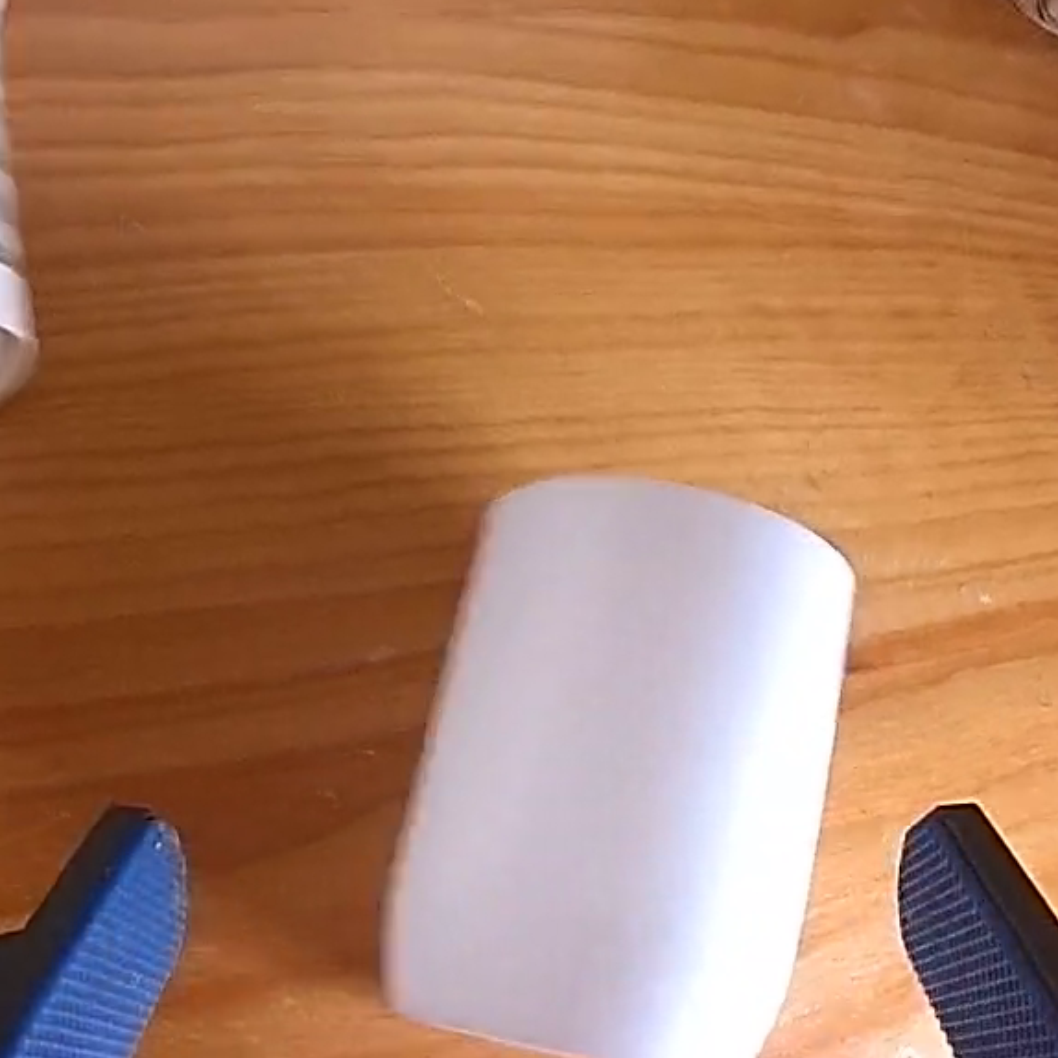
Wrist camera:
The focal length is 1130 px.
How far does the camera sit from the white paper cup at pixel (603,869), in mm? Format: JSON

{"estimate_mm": 159}

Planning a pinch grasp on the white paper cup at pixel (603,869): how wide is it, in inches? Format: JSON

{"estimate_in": 2.6}

